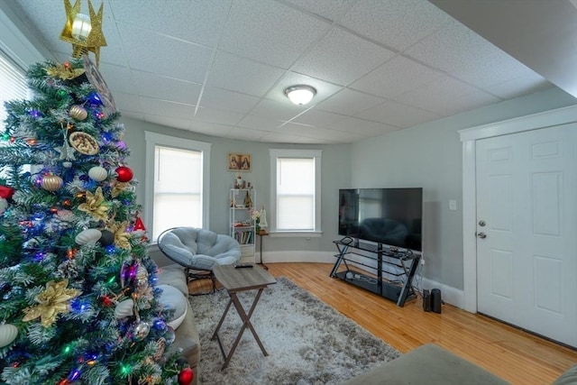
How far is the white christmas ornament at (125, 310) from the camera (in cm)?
84.5
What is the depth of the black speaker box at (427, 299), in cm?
281.2
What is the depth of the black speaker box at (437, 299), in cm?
277.5
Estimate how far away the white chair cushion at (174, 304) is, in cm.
153.3
